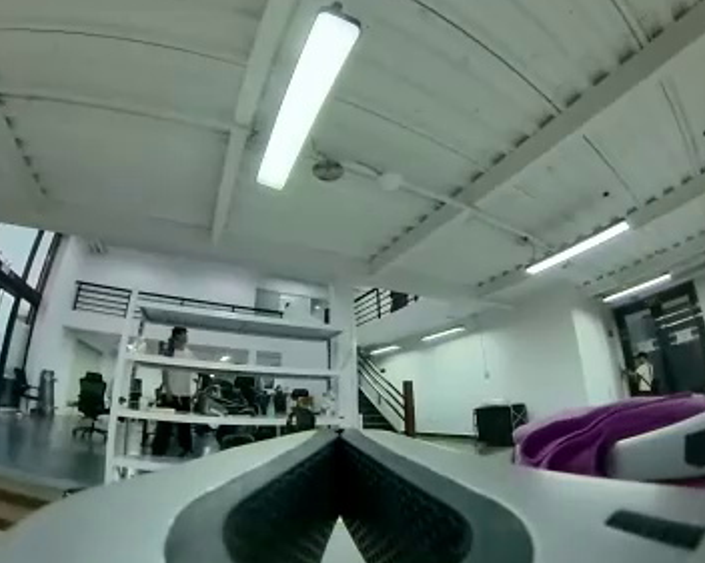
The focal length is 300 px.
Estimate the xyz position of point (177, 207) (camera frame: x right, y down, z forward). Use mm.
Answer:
(-1707, -736, 2649)

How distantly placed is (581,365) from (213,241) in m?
5.612

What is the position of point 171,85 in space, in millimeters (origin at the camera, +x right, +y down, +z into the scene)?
(-1093, -1216, 1483)

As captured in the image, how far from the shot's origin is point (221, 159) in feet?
7.021

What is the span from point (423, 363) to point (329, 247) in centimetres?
429.9

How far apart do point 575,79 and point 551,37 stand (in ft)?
1.252

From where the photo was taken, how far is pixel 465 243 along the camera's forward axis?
3505 millimetres

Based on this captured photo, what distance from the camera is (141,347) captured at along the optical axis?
2056mm

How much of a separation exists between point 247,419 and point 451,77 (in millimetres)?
2805

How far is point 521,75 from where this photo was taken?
5.032 feet

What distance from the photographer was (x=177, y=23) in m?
1.147

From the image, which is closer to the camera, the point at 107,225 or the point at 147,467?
the point at 147,467

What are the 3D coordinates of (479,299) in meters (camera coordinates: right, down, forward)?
(2.065, 0.288, 4.731)

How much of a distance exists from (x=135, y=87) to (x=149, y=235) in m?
1.671

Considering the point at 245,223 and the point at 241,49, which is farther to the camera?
the point at 245,223

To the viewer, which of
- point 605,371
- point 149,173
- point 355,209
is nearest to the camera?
point 149,173

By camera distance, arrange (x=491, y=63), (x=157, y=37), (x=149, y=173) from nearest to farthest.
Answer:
(x=157, y=37) → (x=491, y=63) → (x=149, y=173)

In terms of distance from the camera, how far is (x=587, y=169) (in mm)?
2263

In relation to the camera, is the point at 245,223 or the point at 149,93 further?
the point at 245,223

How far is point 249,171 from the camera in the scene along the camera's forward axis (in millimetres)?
2313

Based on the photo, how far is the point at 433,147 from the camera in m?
2.144

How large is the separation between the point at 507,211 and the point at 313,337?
2.437m

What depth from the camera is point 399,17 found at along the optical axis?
1266 mm
